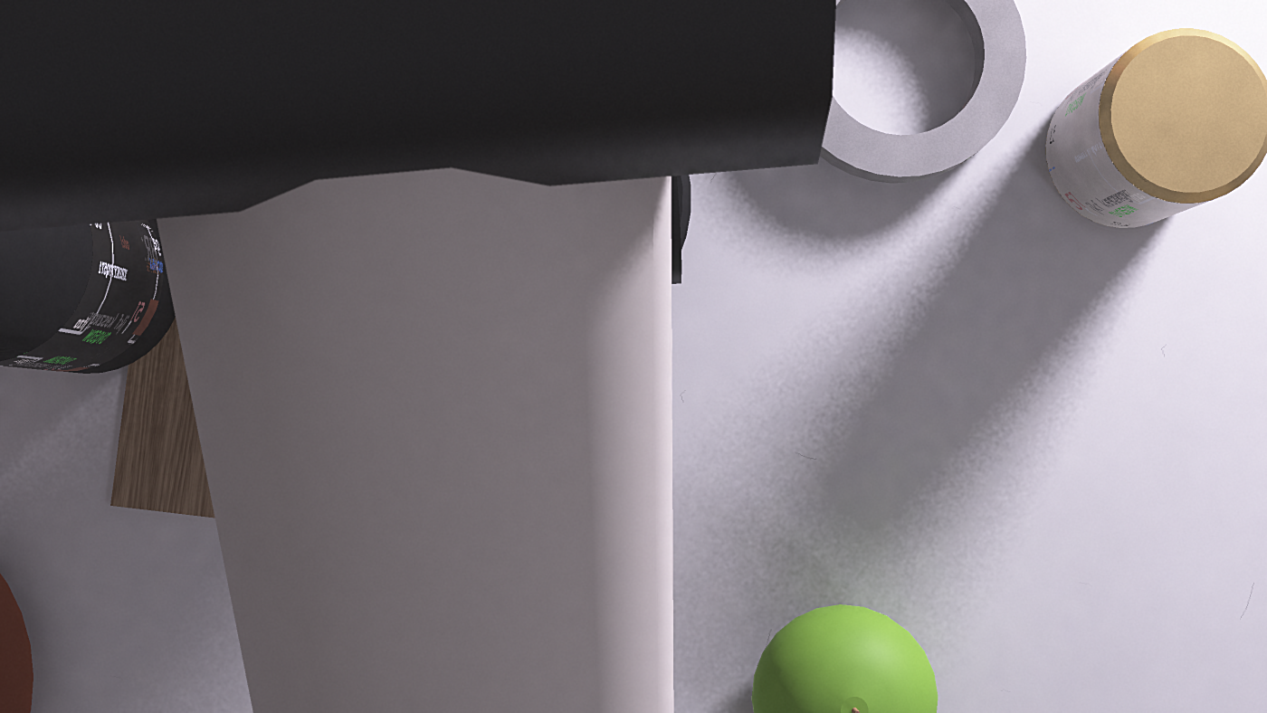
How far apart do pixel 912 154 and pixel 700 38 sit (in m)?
0.677

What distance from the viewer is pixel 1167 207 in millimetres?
824

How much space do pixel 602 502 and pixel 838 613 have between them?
0.576 m

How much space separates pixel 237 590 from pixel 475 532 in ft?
0.172

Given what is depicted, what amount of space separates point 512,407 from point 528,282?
0.021 m

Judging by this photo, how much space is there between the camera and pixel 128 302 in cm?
81.7

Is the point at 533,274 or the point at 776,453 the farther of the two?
the point at 776,453

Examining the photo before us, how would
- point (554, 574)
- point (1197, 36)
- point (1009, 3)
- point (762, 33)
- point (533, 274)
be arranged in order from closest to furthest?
point (762, 33)
point (533, 274)
point (554, 574)
point (1197, 36)
point (1009, 3)

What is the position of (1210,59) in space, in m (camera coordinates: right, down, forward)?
(0.241, -0.124, 0.805)

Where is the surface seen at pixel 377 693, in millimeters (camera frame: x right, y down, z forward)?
(-40, 53, 303)

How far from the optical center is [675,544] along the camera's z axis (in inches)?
35.67

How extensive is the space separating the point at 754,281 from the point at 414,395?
65.1cm

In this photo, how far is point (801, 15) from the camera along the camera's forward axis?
22.4 cm

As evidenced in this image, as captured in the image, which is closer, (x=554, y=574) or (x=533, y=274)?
(x=533, y=274)

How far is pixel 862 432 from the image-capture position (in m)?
0.908

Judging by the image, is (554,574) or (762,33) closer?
(762,33)

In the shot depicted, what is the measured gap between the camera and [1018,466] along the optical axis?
35.76 inches

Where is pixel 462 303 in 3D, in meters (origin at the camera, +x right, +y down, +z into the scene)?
(-0.023, -0.007, 0.258)

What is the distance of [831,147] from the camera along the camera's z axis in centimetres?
88.9

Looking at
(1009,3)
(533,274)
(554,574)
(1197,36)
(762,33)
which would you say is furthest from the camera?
(1009,3)

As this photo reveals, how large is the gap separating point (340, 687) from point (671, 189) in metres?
0.451

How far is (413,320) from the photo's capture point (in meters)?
0.260

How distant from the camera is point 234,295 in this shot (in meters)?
0.264
